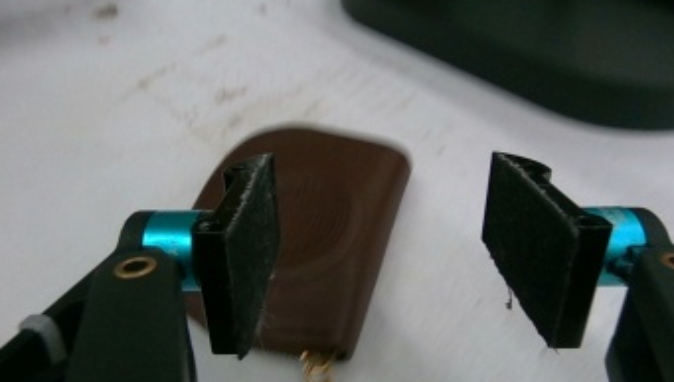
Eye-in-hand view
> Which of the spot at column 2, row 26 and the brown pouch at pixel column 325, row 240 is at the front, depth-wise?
the brown pouch at pixel column 325, row 240
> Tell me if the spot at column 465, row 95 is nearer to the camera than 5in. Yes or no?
no
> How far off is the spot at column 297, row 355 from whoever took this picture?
16.4cm
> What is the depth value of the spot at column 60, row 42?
38.1cm
